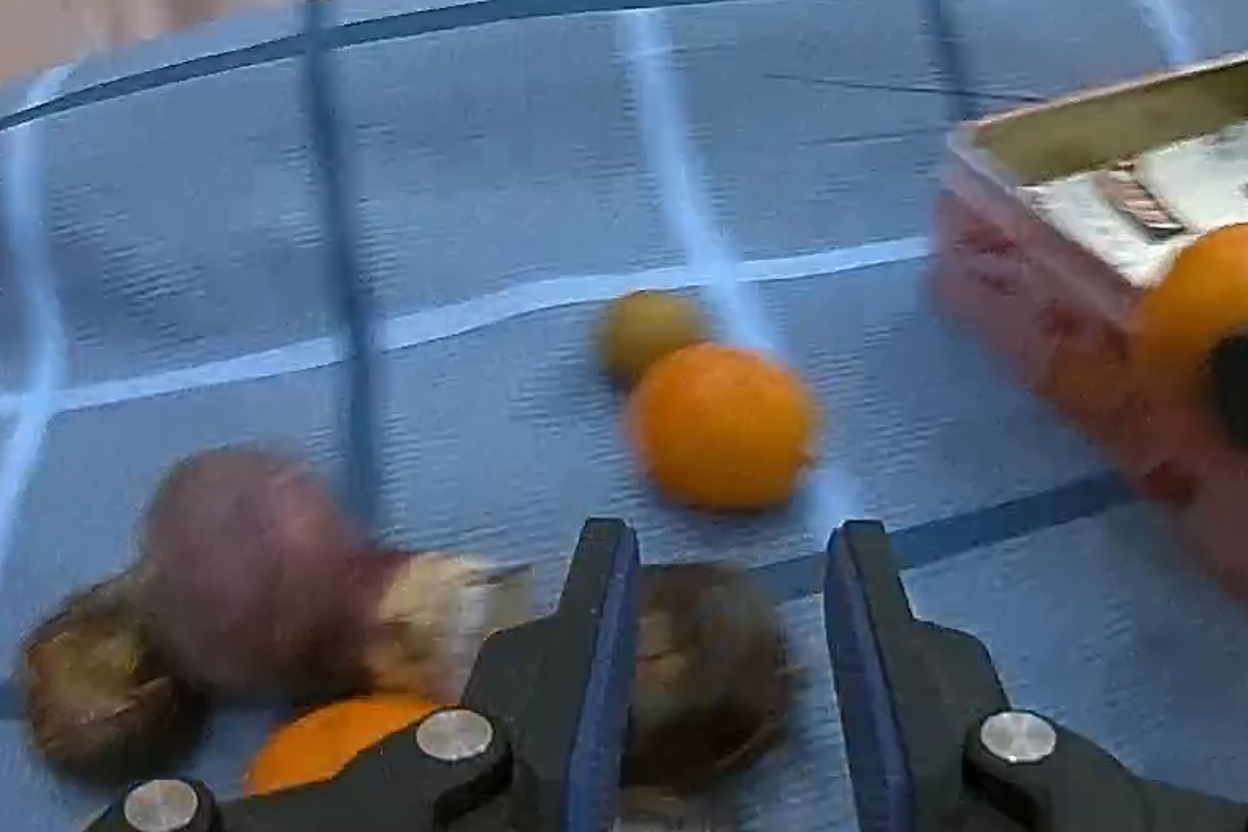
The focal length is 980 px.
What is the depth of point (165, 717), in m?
0.15
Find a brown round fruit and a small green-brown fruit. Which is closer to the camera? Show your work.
Brown round fruit: pixel (698, 675), depth ≈ 15.5 cm
Small green-brown fruit: pixel (646, 330), depth ≈ 23.7 cm
Compare the depths: 15.5 < 23.7
Closer: brown round fruit
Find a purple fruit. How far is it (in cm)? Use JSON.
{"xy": [254, 572], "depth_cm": 15.3}
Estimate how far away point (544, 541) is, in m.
0.21
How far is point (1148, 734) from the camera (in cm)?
16.6
